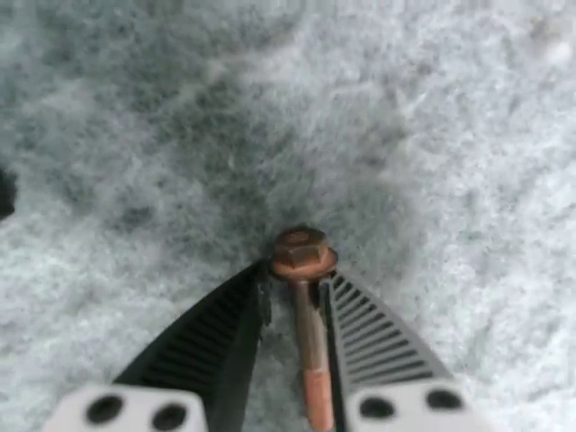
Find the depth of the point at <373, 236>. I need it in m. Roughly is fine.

0.13

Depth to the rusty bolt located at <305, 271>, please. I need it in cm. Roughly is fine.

11

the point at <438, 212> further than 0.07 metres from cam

yes

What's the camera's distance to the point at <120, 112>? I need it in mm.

106

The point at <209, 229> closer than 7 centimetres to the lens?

no

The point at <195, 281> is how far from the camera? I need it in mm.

123

